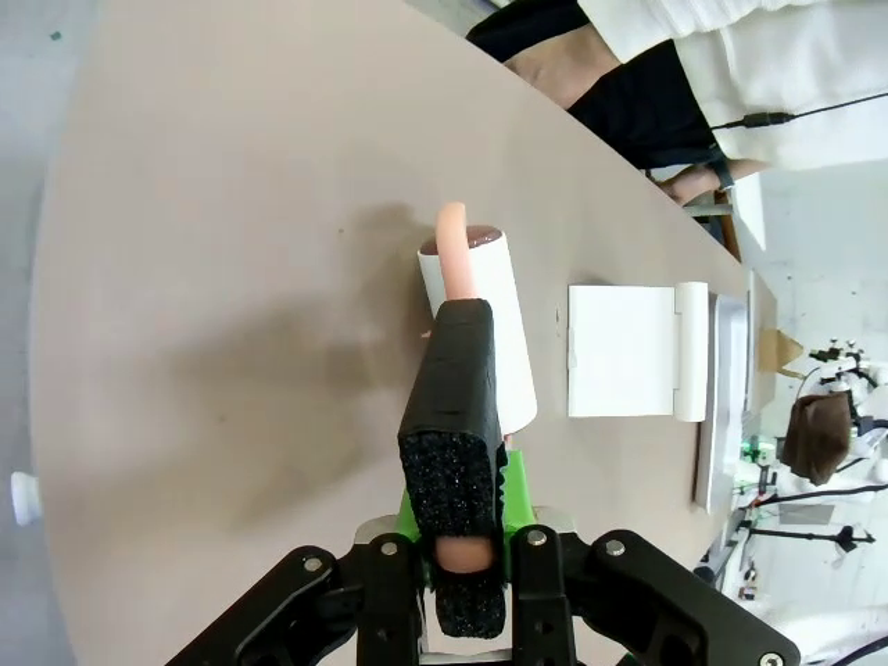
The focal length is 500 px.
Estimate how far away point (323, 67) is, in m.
0.203
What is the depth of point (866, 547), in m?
2.535
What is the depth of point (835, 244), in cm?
291.0
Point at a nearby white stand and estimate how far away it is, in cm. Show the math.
Location: (626, 350)
Opposite edges: (638, 286), (638, 415)
Size in pixels = 415 - 286 = 129 px
Physical size: about 10.1 cm
Distance from the camera = focal length * physical size / size in pixels = 500 * 10.1 / 129 = 39.1 cm
